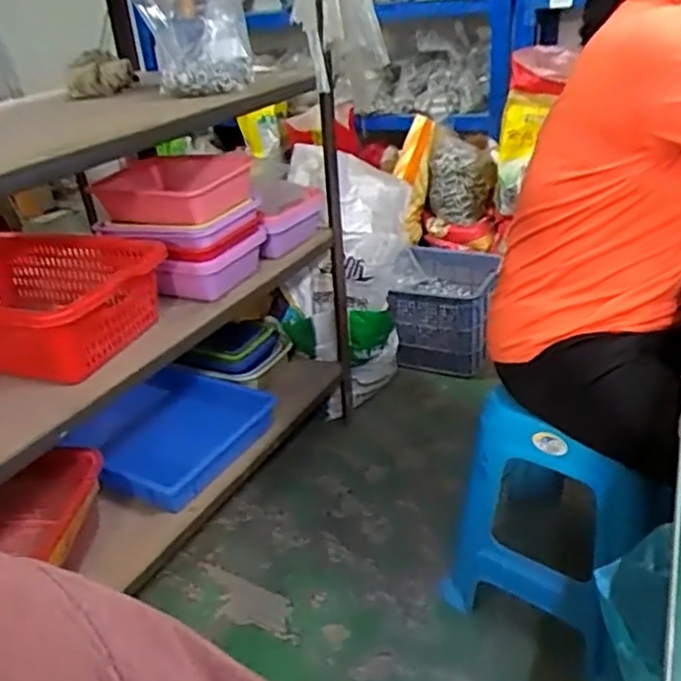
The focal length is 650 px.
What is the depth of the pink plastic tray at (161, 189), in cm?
130.5
